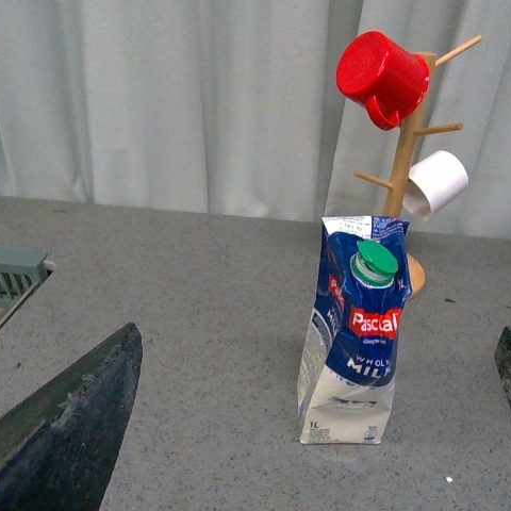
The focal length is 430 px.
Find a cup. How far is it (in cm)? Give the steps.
Position in the image: (439, 178)
Edge pixels: (405, 207), (458, 160)
Span in pixels = √((458 - 405)² + (207 - 160)²) = 71 px
True span ≈ 8.7 cm
Depth = focal length · true span / span in pixels = 430 · 8.7 / 71 = 52.7 cm
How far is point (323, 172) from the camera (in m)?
0.68
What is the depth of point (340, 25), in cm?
57.3
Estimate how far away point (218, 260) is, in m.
0.61
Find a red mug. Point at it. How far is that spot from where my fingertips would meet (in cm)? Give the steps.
Where the fingertips would meet: pixel (313, 351), depth ≈ 10.2 cm
Red mug: pixel (379, 75), depth ≈ 39.7 cm
Ahead = object depth - fingertip depth = 39.7 - 10.2 = 29.5 cm
Right of the fingertips ≈ 8.8 cm
Down from the fingertips ≈ -19.7 cm
Total distance = √(ahead² + right² + down²) = √(29.5² + 8.8² + (-19.7)²) = 36.5 cm
